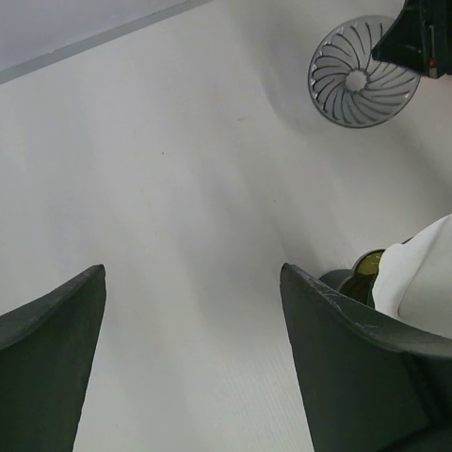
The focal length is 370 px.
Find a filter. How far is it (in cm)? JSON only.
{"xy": [358, 91], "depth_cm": 42.6}
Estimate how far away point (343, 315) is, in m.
0.091
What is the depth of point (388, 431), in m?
0.070
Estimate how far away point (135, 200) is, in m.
0.455
